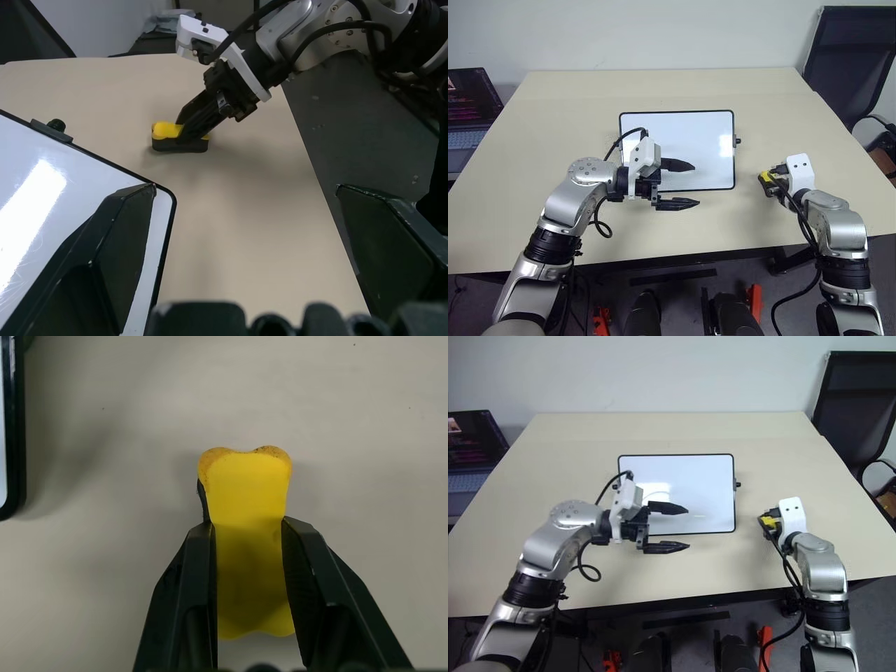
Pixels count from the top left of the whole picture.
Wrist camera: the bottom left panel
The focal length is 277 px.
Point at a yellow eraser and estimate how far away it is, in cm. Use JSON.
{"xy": [246, 493], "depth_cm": 9.4}
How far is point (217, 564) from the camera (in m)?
0.091
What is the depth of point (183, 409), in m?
0.134
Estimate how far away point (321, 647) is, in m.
0.067
